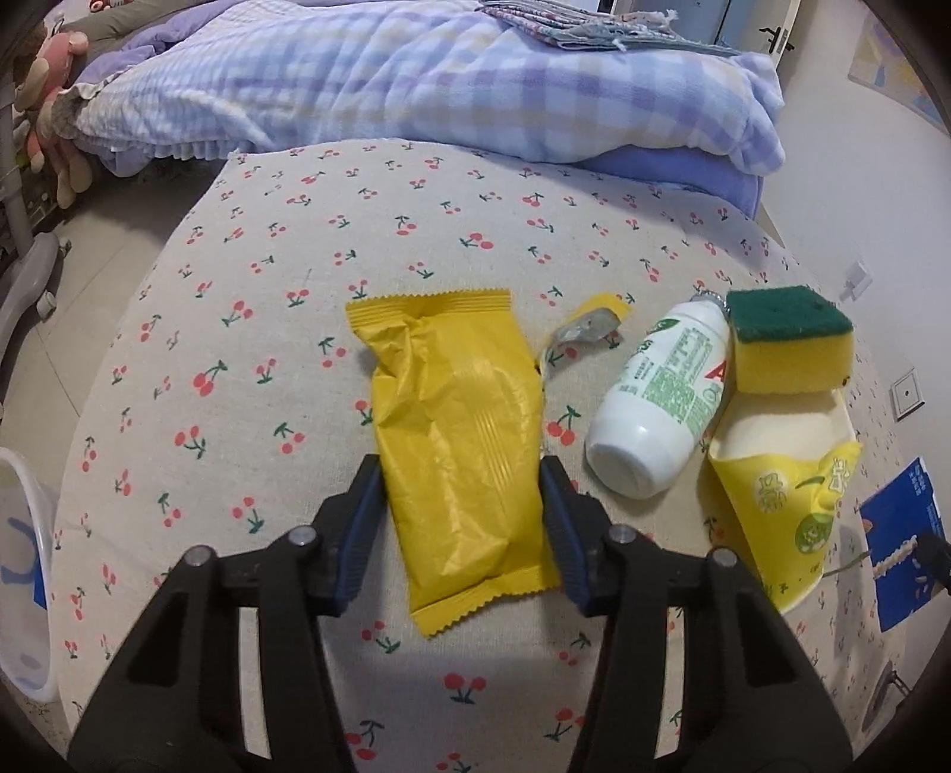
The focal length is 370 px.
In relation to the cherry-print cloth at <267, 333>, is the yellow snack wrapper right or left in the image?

right

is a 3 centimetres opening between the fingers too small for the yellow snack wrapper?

yep

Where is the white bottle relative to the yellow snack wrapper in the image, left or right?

right

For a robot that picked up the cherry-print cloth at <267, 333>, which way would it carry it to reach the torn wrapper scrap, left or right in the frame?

right

